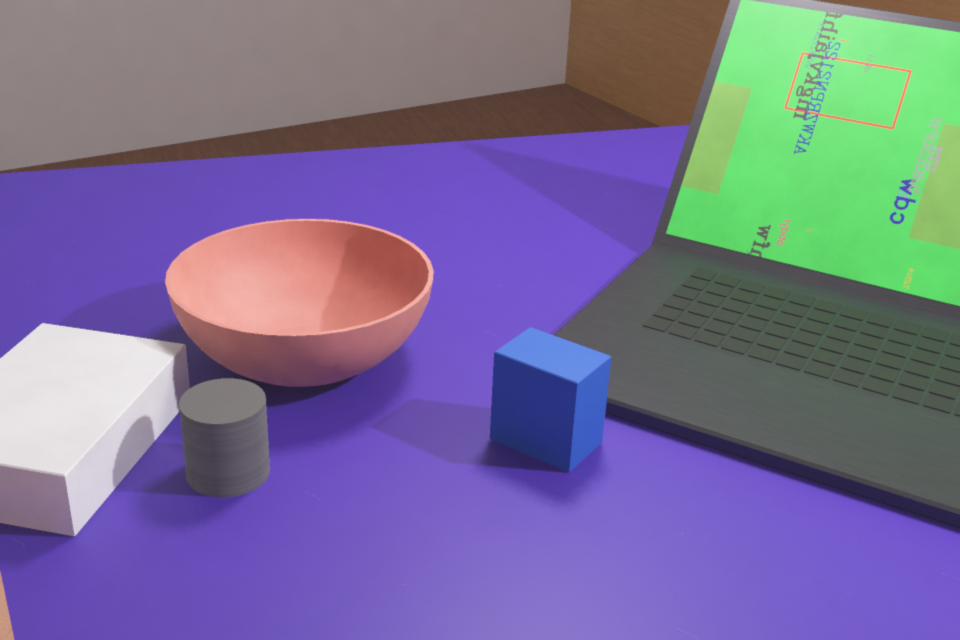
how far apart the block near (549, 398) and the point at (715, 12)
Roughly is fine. 3.04m
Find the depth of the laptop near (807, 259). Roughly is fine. 0.88m
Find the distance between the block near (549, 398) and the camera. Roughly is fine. 0.65m
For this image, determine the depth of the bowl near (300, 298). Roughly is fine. 0.82m
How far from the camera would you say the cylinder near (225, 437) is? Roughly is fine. 0.62m
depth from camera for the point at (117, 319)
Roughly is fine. 0.81m
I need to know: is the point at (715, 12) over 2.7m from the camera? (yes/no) yes
